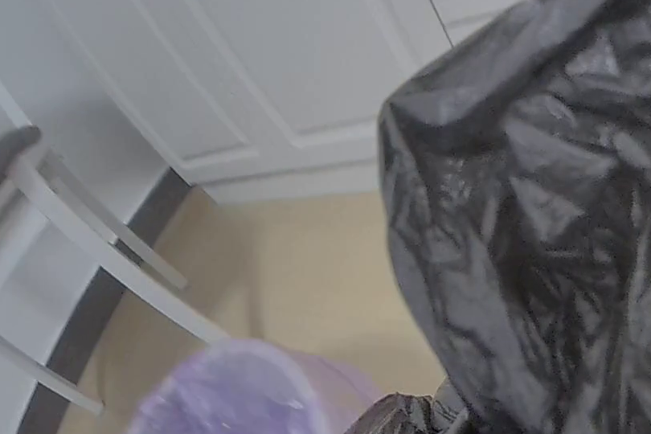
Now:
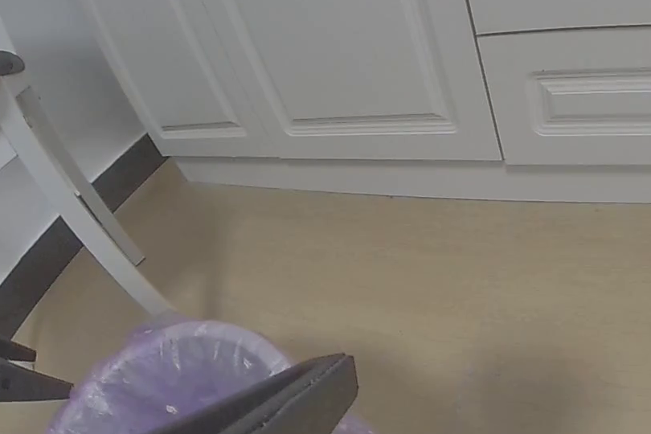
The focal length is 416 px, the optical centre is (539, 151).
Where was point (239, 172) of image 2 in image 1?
[259, 187]
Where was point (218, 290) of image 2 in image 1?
[258, 302]
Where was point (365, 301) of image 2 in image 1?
[388, 292]
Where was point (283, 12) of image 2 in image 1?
[263, 35]
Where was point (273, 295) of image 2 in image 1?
[306, 298]
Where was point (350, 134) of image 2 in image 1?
[351, 137]
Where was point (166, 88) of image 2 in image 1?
[176, 123]
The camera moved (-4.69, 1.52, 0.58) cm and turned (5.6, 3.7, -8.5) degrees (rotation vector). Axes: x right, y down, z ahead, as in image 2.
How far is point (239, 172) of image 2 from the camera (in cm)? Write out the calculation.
Match in image 1: (259, 187)
Lens distortion: too large to triangulate
Estimated depth: about 70.8 cm
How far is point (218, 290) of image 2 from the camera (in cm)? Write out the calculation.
Match in image 1: (258, 302)
Lens distortion: too large to triangulate
Estimated depth: about 52.5 cm
